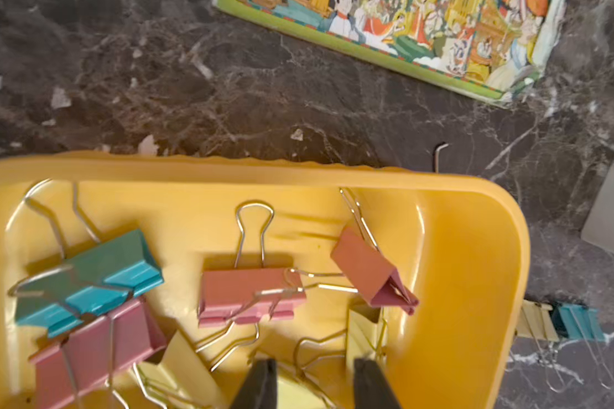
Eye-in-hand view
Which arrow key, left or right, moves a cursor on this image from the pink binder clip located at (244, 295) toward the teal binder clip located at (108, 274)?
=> left
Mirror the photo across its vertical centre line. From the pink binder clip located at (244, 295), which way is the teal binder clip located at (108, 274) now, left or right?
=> right
